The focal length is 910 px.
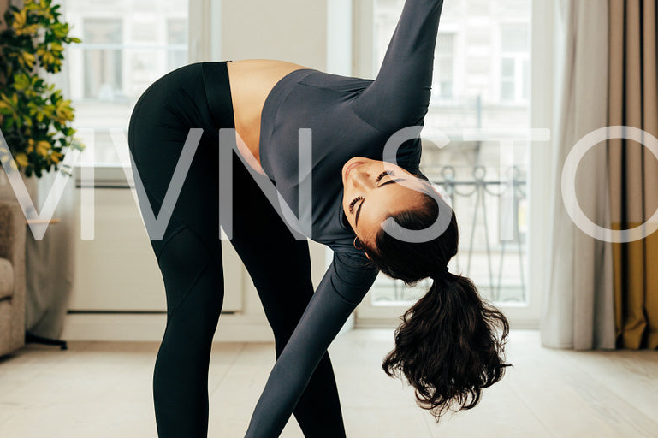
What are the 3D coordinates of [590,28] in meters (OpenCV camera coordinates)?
(1.12, -0.81, 3.82)

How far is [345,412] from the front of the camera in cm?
274

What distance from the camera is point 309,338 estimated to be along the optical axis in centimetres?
145

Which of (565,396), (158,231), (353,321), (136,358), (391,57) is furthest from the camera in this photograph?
(353,321)

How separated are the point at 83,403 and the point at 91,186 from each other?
1.50 meters

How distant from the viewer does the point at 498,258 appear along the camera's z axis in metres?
4.44

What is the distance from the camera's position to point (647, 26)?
3.78m

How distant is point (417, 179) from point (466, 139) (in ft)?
10.1

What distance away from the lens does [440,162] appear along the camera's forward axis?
4.42m

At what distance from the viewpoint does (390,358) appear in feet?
4.97

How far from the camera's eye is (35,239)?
4.03 m

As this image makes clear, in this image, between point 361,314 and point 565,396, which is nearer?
point 565,396

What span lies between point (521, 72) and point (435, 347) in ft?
10.3

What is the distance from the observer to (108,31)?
439 centimetres

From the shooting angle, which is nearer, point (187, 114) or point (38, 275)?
point (187, 114)

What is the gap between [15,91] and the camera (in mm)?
3716

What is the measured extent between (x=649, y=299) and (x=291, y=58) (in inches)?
72.7

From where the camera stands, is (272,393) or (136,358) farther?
(136,358)

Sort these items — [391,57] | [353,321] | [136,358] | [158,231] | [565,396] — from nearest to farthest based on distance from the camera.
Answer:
[391,57] → [158,231] → [565,396] → [136,358] → [353,321]

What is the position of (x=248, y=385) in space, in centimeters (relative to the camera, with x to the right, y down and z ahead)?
(-27, 57, 314)

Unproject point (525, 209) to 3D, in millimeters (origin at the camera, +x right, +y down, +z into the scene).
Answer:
(959, -48, 4382)

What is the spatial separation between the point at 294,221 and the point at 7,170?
8.53 feet

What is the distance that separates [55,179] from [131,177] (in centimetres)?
33
